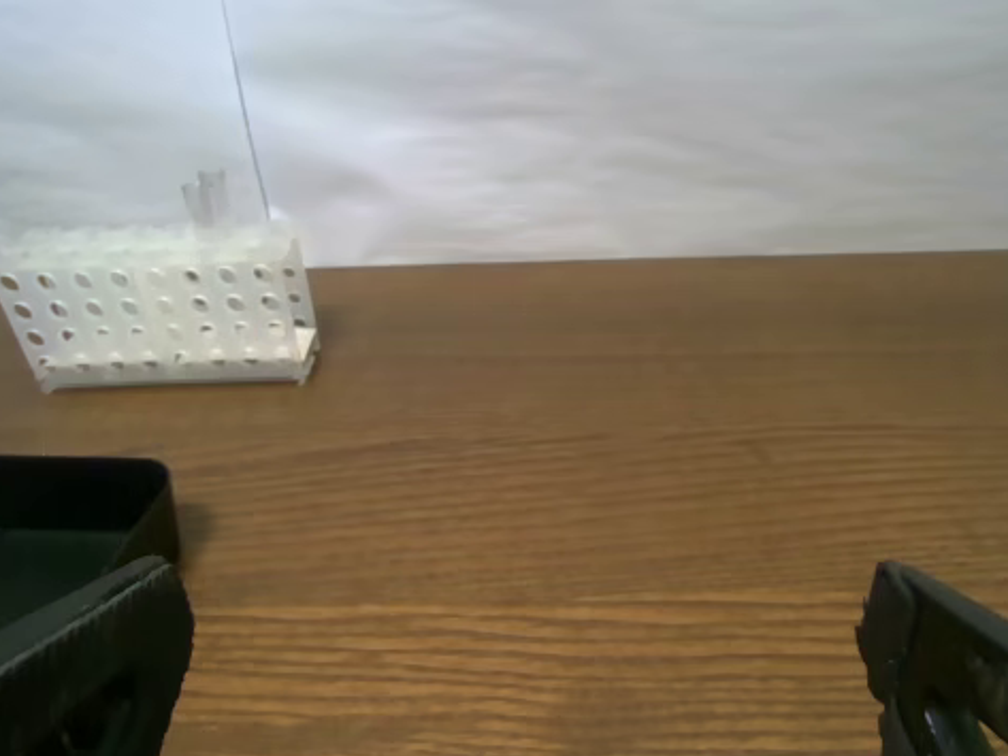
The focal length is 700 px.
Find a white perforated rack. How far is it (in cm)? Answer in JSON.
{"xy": [145, 305], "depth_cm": 43.6}
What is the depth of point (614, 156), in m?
0.576
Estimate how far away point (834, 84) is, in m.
0.543
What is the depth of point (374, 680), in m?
0.274
